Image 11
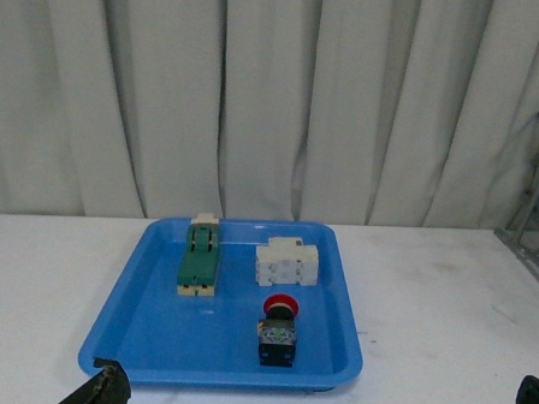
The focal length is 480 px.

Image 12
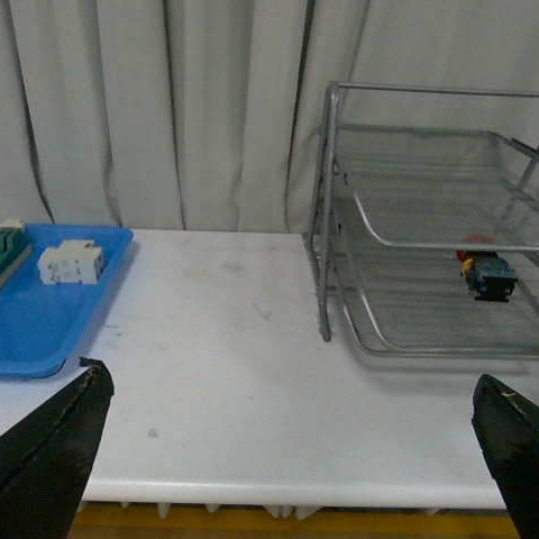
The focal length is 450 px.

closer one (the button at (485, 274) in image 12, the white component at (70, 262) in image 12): the button
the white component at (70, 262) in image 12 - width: 3.4 inches
